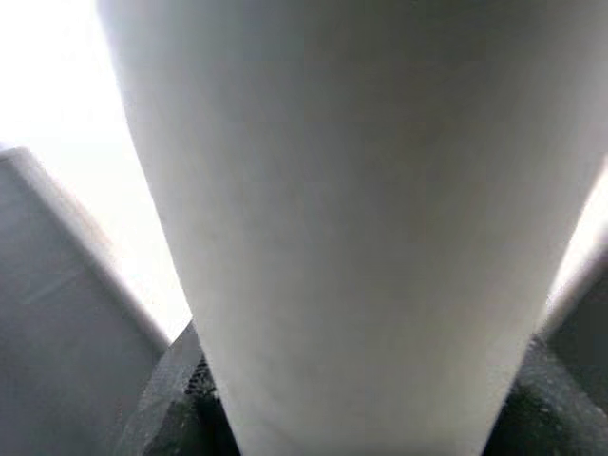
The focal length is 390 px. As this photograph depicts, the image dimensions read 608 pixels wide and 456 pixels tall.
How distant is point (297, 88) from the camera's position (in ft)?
0.101

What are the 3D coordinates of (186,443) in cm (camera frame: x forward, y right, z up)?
(5.8, -1.7, -3.3)

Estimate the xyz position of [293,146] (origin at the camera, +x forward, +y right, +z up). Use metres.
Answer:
(0.034, -0.001, 0.007)

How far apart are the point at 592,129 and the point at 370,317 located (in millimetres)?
29

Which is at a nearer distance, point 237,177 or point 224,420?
point 237,177

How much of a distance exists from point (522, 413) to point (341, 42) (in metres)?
0.063

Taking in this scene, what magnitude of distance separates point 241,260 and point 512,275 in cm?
3.1

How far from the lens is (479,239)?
0.129ft

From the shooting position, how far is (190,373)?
0.062 metres

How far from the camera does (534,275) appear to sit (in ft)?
0.151

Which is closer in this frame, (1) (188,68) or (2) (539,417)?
(1) (188,68)

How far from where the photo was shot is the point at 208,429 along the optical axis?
0.211 feet

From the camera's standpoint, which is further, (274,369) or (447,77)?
(274,369)

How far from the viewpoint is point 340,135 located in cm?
3.3

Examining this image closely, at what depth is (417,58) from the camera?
29mm

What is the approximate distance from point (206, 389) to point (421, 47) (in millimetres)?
57

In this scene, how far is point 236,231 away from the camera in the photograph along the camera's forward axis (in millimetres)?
40

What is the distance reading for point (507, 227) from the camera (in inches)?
1.56

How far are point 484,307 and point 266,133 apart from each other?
1.27 inches

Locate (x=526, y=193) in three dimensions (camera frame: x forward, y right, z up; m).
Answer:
(0.038, 0.022, 0.003)
